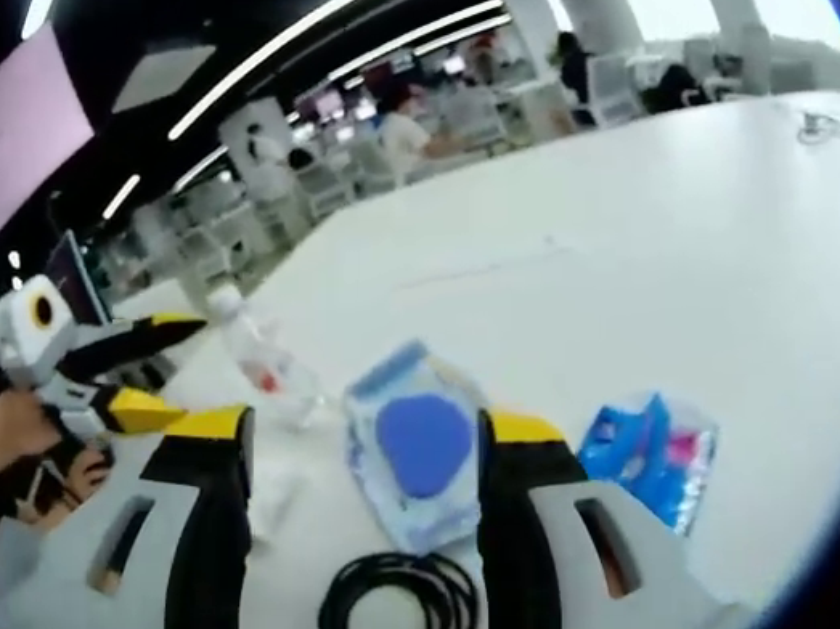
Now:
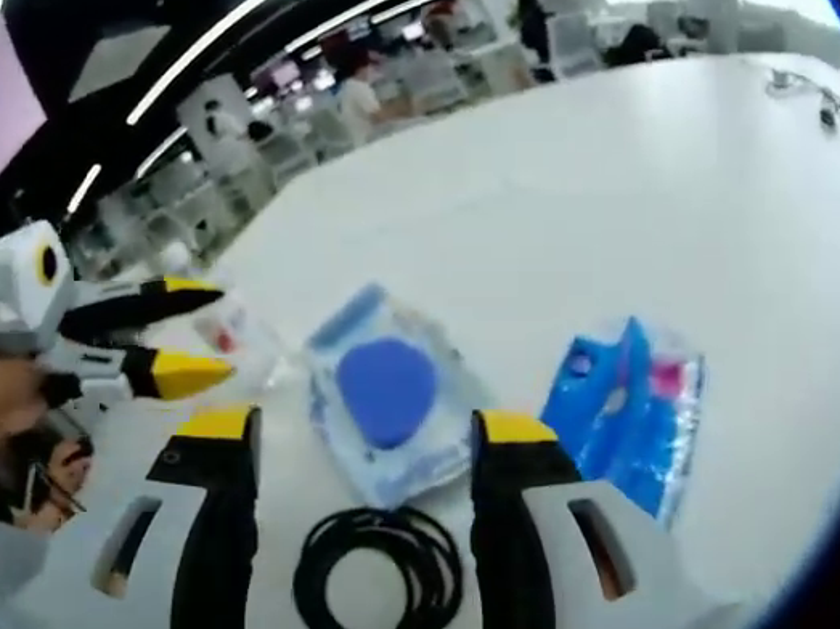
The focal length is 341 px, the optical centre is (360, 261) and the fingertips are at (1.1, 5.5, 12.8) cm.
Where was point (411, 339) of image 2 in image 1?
[450, 395]
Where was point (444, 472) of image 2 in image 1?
[471, 523]
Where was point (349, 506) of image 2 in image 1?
[380, 550]
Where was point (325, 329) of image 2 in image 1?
[366, 379]
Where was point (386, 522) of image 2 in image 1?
[413, 565]
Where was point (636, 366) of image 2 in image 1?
[656, 438]
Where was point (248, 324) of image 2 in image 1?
[292, 369]
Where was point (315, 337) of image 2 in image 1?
[356, 386]
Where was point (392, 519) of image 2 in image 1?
[420, 563]
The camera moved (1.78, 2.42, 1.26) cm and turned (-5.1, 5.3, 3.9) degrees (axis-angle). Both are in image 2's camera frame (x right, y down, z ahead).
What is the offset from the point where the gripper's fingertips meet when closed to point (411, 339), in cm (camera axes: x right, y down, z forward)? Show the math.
In image 1: (450, 395)
Lens distortion: too large to triangulate
Depth by eye ≈ 28.2 cm
Right of the camera ≈ 4.4 cm
Down from the camera ≈ 6.6 cm
Offset = (right, down, depth) − fingertips = (4.4, 6.6, 28.2) − (1.1, 5.5, 12.8) = (3.3, 1.1, 15.4) cm
Between the fingers? no
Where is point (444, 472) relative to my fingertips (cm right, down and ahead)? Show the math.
In image 1: (471, 523)
Lens distortion: too large to triangulate
Depth by eye ≈ 16.8 cm
Right of the camera ≈ 4.9 cm
Down from the camera ≈ 12.4 cm
Offset = (right, down, depth) − fingertips = (4.9, 12.4, 16.8) − (1.1, 5.5, 12.8) = (3.8, 6.9, 4.0) cm
Between the fingers? no
